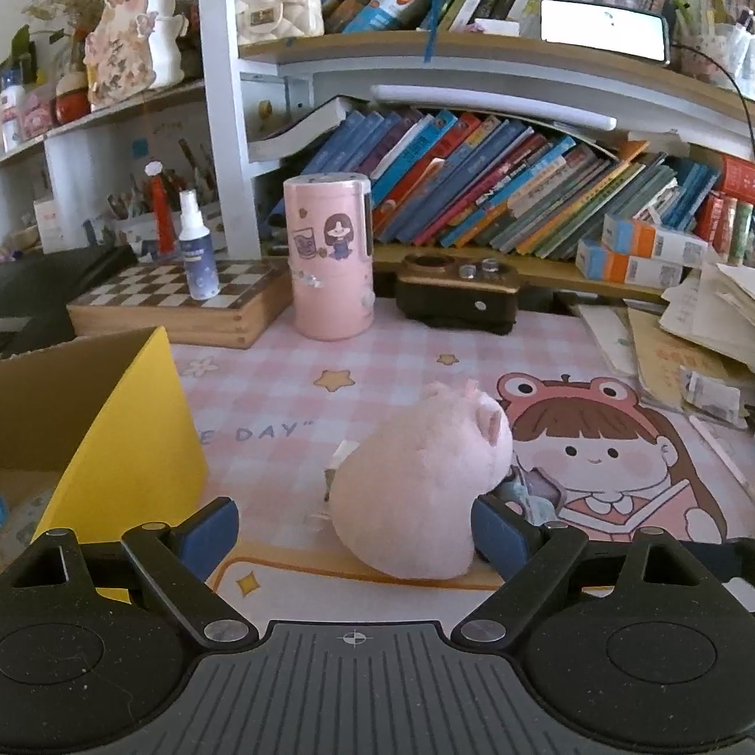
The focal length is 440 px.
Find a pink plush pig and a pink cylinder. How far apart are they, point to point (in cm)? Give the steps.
Pink plush pig: pixel (419, 485), depth ≈ 19.2 cm
Pink cylinder: pixel (330, 263), depth ≈ 40.0 cm
Difference across the image ≈ 17.4 cm
Depth difference = 40.0 - 19.2 = 20.8 cm
Total distance = sqrt(difference across the image^2 + depth difference^2) = sqrt(17.4^2 + 20.8^2) = 27.1 cm
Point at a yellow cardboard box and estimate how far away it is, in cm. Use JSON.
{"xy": [119, 437], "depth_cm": 18.3}
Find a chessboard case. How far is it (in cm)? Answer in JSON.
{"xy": [178, 298], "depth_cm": 45.3}
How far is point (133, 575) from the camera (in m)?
0.081
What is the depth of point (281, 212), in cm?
56.9
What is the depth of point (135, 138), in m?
0.739
